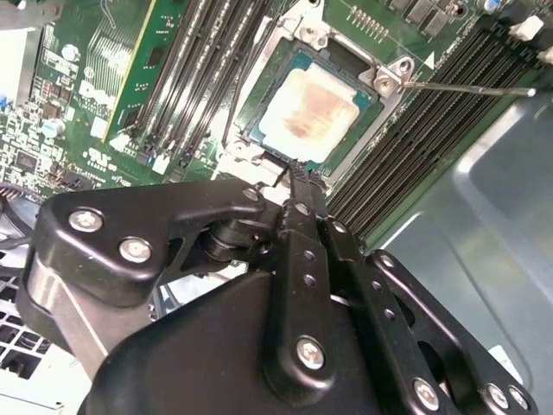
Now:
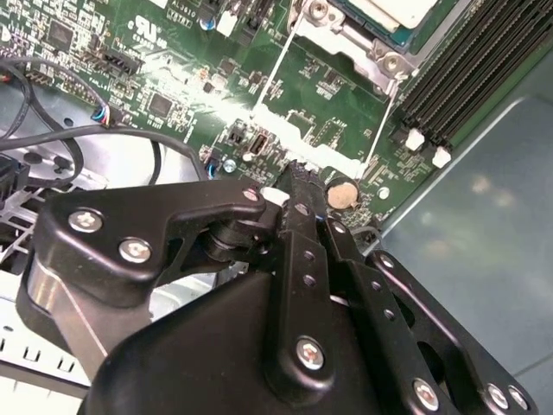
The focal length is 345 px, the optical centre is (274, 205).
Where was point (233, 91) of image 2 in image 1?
hidden
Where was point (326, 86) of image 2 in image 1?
hidden
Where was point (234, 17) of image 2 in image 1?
[167, 160]
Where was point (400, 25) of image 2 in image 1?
[310, 159]
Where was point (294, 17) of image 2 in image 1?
[221, 151]
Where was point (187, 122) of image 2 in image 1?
hidden
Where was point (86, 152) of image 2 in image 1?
hidden
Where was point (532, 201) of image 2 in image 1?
hidden
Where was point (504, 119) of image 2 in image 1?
[408, 227]
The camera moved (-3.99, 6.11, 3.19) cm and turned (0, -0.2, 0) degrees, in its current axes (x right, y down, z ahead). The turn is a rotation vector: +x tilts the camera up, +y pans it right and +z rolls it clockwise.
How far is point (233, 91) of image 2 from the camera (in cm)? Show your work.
In image 1: hidden, so can't triangulate
Depth ≈ 19.0 cm
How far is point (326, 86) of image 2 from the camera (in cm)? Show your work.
In image 1: hidden, so can't triangulate
Depth ≈ 18.8 cm
